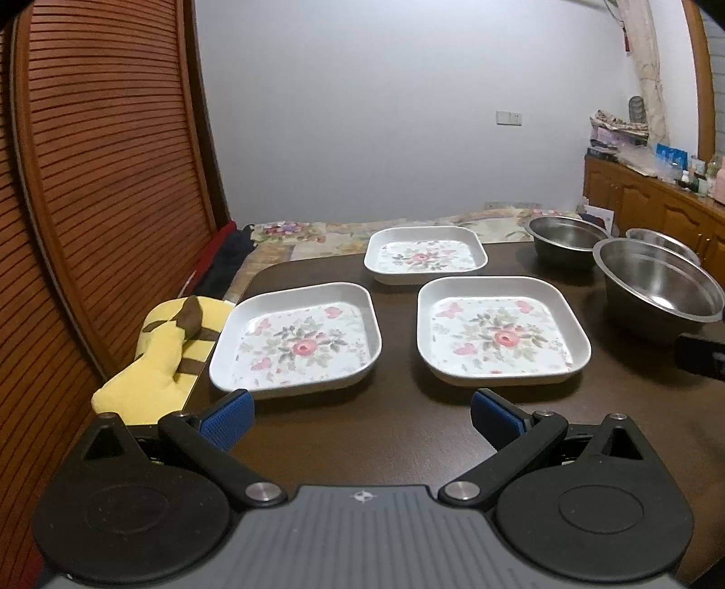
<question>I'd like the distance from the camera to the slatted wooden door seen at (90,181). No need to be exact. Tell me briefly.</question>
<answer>About 0.52 m from the camera.</answer>
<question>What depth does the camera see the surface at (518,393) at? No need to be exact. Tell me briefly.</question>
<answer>Maybe 0.24 m.</answer>
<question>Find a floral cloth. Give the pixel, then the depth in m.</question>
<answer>(317,235), 1.30 m</answer>
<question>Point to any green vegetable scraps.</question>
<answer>I can't find the green vegetable scraps in this picture.</answer>
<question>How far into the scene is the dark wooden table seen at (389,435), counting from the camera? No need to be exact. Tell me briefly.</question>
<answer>Maybe 0.22 m.</answer>
